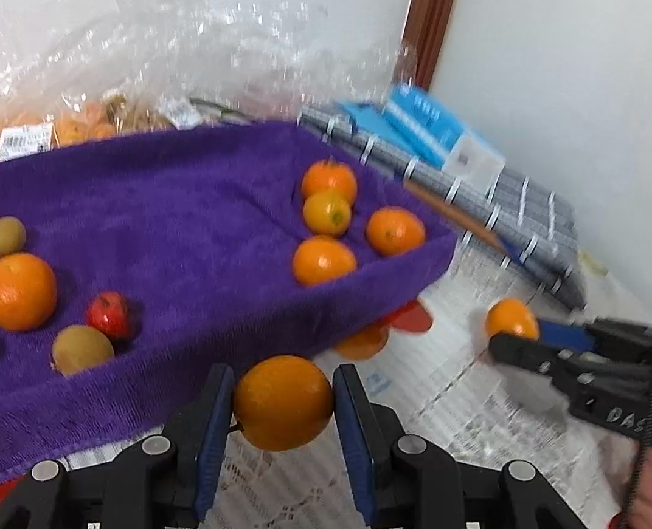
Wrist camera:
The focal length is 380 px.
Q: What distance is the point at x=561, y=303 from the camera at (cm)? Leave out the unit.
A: 29.7
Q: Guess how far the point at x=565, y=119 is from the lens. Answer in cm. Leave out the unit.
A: 50.0
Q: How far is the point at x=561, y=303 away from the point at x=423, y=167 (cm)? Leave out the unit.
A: 18.1
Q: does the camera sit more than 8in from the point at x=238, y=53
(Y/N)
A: Y.
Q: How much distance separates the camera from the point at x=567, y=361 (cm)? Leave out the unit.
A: 15.3
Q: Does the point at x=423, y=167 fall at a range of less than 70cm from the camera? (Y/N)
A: Y.
